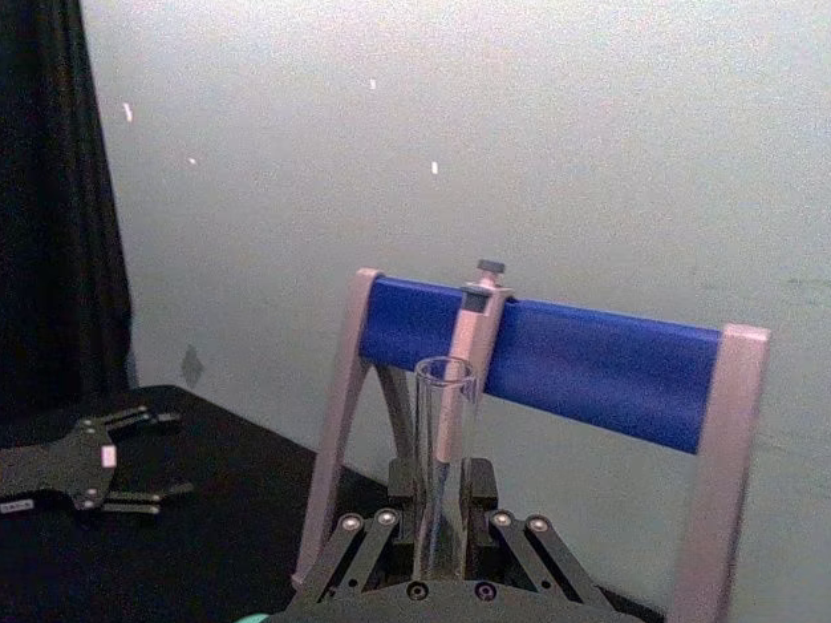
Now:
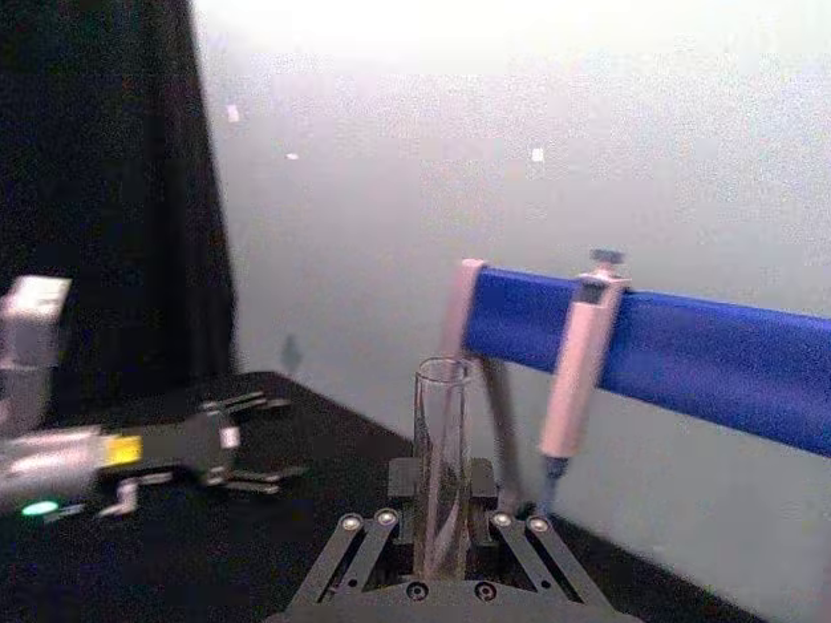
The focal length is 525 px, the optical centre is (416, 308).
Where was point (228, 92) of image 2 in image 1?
[122, 90]
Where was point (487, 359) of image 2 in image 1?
[382, 366]
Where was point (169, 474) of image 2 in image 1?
[29, 501]
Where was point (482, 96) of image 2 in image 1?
[382, 107]
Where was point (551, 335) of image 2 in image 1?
[441, 342]
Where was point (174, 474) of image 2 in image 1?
[36, 501]
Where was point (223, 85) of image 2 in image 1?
[116, 83]
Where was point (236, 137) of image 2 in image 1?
[131, 139]
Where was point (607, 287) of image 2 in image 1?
[491, 296]
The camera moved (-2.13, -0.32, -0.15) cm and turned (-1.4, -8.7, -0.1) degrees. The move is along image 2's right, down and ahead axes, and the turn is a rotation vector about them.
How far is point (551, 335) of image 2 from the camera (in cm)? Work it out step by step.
Match in image 1: (441, 342)
Lens distortion: small
Corrected for the turn = (441, 342) rotated by (1.4, 8.7, 0.1) degrees = (522, 330)
Disparity in x = 522 − 551 = -29 px
Pixels from centre = 522 − 416 = 106 px
Depth = (focal length × move right − pixels from centre × move ahead) / disparity = (525 × (-2.13) − 106 × (-0.15)) / (-29) = (-1118.25 − (-15.9)) / (-29) = -1102.35 / (-29) = 38.0 cm
